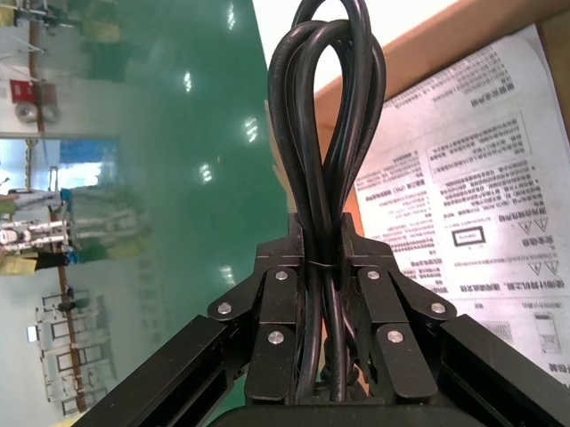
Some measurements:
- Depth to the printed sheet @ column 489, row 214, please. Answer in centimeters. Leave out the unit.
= 22.3
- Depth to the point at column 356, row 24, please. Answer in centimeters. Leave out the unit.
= 13.5
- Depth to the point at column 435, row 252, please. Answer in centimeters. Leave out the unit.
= 25.3
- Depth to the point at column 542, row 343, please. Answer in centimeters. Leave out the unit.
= 20.5
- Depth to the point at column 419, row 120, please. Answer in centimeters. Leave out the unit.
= 25.3
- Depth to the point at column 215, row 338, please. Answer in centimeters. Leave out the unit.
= 9.6
